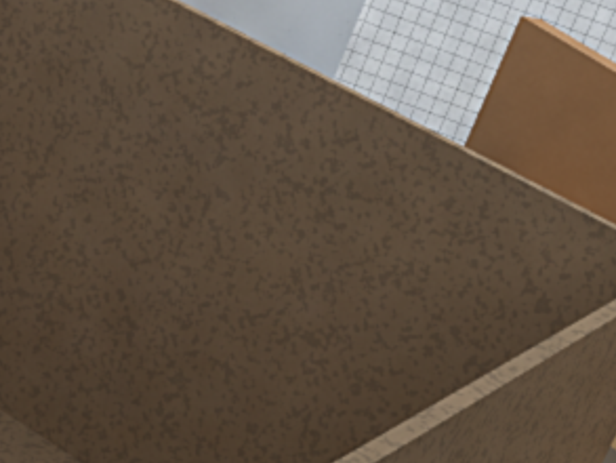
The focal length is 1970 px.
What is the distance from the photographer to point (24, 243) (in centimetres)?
70.1

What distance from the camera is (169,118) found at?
2.191ft

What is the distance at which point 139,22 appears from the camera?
0.667 meters

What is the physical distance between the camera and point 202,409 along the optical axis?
0.679 meters

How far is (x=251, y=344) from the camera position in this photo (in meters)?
0.667

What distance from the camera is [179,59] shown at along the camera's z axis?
0.663 metres

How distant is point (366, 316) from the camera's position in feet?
2.122
